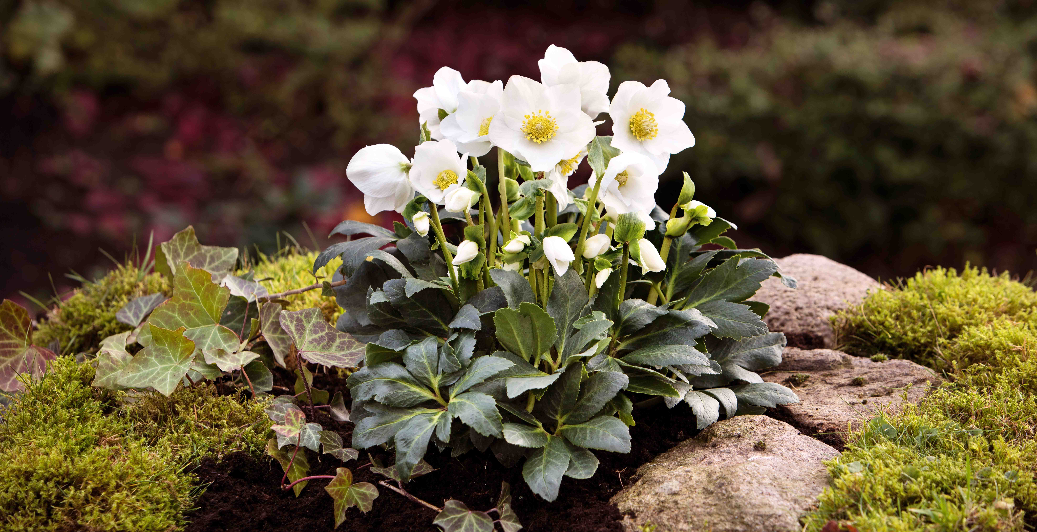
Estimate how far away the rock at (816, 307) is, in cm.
243.0
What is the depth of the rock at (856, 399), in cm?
226.5
